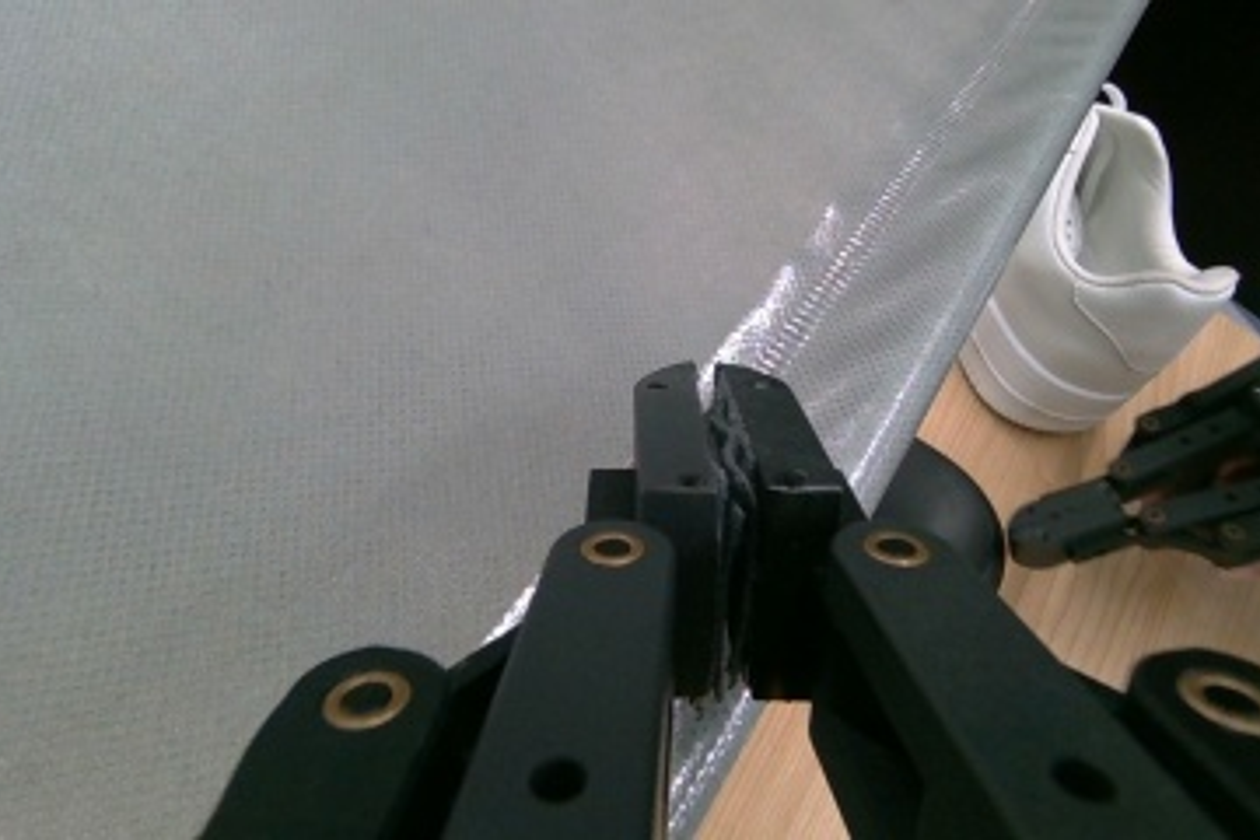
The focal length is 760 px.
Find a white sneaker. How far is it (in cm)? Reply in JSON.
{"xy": [1100, 306], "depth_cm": 32.4}
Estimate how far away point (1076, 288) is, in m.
0.329
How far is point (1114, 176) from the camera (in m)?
0.377
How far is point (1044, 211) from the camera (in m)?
0.342
